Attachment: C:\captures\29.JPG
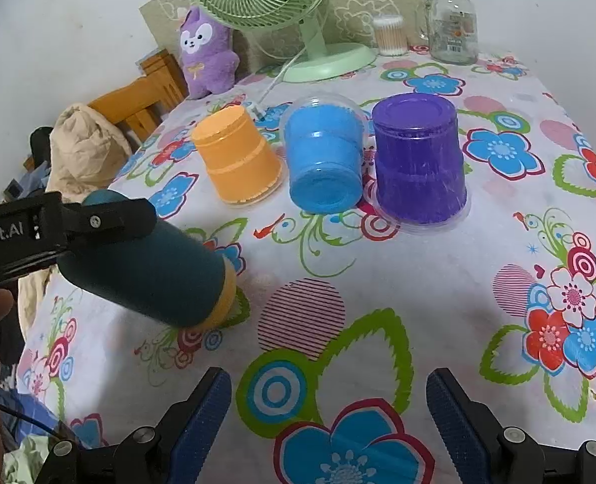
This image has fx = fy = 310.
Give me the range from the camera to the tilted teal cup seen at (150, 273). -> 14.8 centimeters.
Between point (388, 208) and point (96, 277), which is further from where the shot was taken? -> Point (388, 208).
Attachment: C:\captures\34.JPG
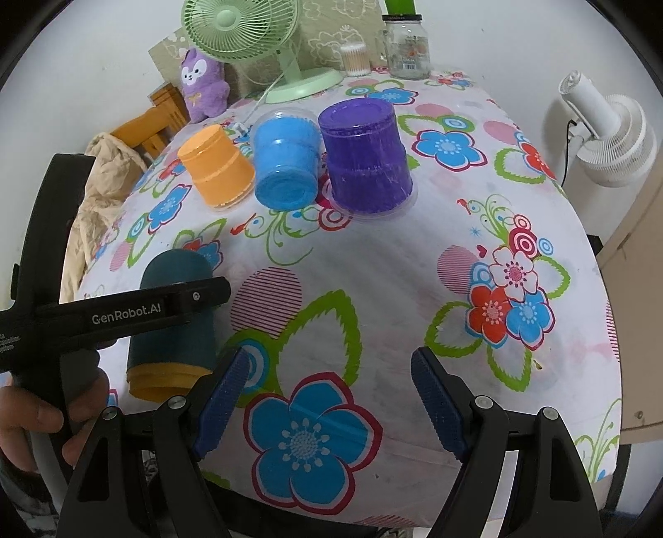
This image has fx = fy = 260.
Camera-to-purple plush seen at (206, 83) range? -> 40.6 centimeters.
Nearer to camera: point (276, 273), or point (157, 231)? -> Point (276, 273).
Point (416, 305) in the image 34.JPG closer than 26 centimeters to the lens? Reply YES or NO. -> YES.
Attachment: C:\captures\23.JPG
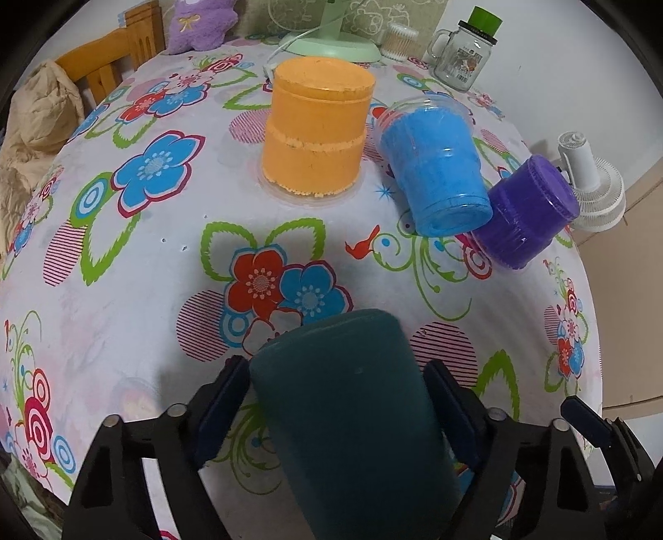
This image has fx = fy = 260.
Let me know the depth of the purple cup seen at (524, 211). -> 12.8 centimeters.
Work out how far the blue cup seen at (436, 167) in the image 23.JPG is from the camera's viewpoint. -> 12.7 centimeters.
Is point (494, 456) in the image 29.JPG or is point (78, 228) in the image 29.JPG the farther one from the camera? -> Point (78, 228) in the image 29.JPG.
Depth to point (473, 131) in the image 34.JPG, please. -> 23.3 centimeters.
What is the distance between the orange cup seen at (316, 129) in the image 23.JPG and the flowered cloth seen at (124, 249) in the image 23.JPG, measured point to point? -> 14.3 centimeters.
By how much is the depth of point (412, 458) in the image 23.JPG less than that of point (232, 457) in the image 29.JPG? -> 7.8 centimeters.
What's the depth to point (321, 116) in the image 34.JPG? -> 15.2 centimeters.
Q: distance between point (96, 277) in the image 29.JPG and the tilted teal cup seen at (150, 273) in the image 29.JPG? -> 3.0 centimeters.
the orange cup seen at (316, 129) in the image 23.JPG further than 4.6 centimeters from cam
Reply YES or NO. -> YES.
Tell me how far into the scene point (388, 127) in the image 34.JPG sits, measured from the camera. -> 14.0 centimeters.
